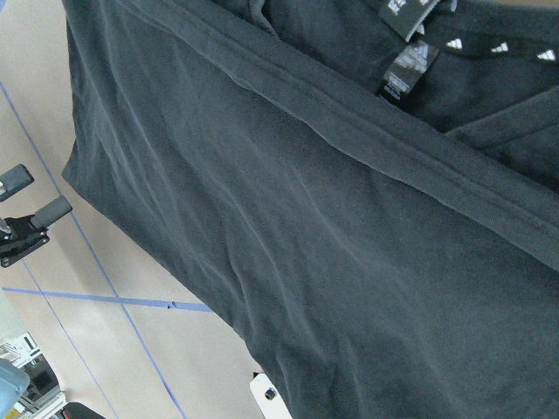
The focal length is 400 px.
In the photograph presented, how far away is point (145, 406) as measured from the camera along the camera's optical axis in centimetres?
78.6

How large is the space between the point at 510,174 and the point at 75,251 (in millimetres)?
632

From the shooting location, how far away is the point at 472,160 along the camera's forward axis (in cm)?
21.2

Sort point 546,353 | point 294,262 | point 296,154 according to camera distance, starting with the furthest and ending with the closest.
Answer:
1. point 294,262
2. point 296,154
3. point 546,353

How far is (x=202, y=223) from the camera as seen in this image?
0.383m

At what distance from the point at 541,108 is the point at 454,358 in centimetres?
16.0

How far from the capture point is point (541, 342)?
0.735 feet

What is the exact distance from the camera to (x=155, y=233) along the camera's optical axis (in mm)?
434

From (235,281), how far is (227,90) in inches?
7.23

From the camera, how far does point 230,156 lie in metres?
0.320

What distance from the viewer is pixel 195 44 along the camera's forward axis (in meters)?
0.285

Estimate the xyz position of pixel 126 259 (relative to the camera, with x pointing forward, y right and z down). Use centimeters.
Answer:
(53.8, -20.5, 6.9)

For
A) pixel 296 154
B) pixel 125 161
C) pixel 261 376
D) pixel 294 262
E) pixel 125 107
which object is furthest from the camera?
pixel 261 376

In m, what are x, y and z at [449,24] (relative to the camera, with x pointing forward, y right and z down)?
(0.191, 0.080, -0.087)

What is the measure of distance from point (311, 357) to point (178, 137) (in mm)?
225

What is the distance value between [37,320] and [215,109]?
102.1 cm

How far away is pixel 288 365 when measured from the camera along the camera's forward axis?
0.369 m

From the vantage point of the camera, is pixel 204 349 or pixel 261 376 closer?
pixel 261 376

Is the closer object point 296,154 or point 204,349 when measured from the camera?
point 296,154

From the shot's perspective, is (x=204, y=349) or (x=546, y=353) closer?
(x=546, y=353)

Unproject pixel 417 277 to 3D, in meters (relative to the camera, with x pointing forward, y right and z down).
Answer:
(0.263, 0.090, 0.045)

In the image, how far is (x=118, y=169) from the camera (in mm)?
436

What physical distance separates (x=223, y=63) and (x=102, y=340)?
0.676 metres
